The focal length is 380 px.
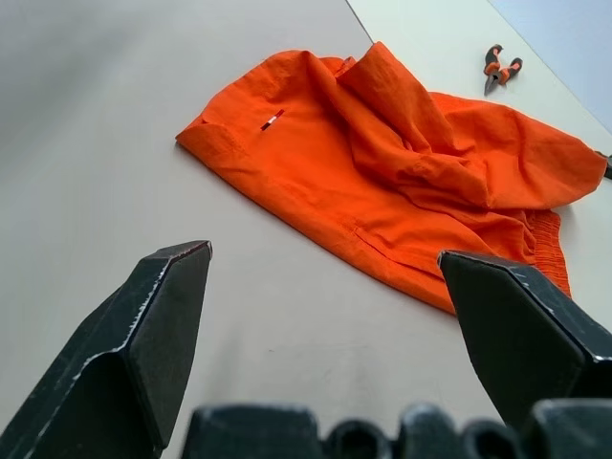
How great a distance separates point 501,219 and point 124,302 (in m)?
0.310

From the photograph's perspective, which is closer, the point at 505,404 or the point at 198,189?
the point at 505,404

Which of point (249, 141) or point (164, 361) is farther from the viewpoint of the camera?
point (249, 141)

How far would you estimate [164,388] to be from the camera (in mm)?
68

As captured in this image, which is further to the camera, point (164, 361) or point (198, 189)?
point (198, 189)

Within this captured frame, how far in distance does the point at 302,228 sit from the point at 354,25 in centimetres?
33.2

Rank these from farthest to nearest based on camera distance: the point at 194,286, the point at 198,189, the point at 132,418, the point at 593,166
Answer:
the point at 593,166 > the point at 198,189 > the point at 194,286 > the point at 132,418

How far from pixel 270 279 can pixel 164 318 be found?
175mm

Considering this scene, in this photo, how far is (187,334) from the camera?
0.082 metres

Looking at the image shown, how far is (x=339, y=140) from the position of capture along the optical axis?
1.073 feet

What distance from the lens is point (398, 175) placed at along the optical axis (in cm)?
29.7

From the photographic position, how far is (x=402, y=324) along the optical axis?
257 mm

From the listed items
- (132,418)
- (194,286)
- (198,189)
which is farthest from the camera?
(198,189)

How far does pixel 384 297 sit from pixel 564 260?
18.3 centimetres

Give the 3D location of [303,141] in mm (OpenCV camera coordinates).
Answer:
(1, -72, 312)

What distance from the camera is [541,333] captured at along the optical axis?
2.55 inches

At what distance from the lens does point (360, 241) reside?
0.271 meters

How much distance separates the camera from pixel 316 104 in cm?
33.9

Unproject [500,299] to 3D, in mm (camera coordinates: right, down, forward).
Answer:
(40, 14, 76)

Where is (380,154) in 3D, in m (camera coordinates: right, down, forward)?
(0.061, -0.058, 0.296)

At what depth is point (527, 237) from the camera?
12.60 inches

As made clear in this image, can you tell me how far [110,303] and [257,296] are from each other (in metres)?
0.171

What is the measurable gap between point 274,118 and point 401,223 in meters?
0.134
